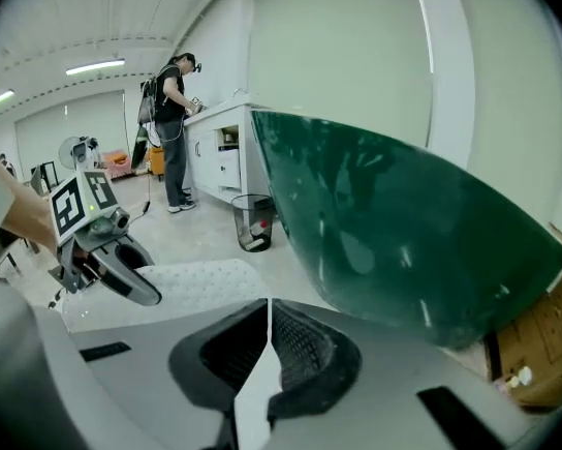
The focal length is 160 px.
Q: How far is the person located at (x=173, y=130) from me, looking through this camera? No need to be exact.
A: It's roughly 42 inches from the lens.
Q: How far is the surface at (x=198, y=233) from me, looking through this camera? No need to be exact.
A: It's roughly 38 inches from the lens.
Q: How far is the surface at (x=405, y=133) from me, looking through this camera? No need to be exact.
A: It's roughly 29 inches from the lens.
Q: How far is the surface at (x=250, y=88) from me, looking through this camera? No need to be exact.
A: It's roughly 51 inches from the lens.
Q: How far is the surface at (x=249, y=257) from me, looking through this camera? No need to be exact.
A: It's roughly 32 inches from the lens.
Q: How far is the surface at (x=239, y=199) from me, looking through this camera? No need to be exact.
A: It's roughly 34 inches from the lens.
Q: Depth reading at the surface at (x=166, y=230)? No need to be exact.
A: Estimated at 39 inches.
